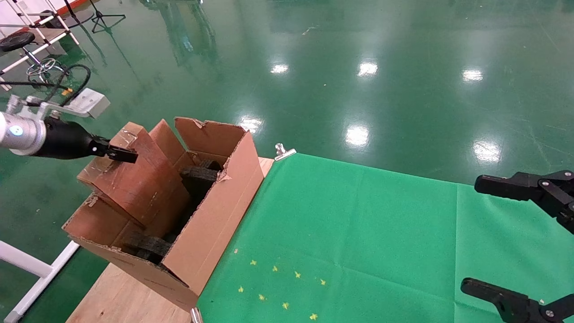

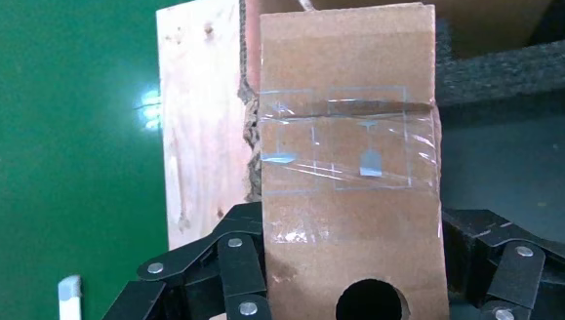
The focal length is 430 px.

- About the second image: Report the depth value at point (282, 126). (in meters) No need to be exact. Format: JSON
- {"result_m": 0.13}
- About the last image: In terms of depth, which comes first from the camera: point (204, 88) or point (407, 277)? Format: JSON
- {"result": "point (407, 277)"}
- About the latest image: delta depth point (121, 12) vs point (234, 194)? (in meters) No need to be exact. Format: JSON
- {"result_m": 0.07}
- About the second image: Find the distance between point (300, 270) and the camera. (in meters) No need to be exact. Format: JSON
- {"result_m": 0.13}
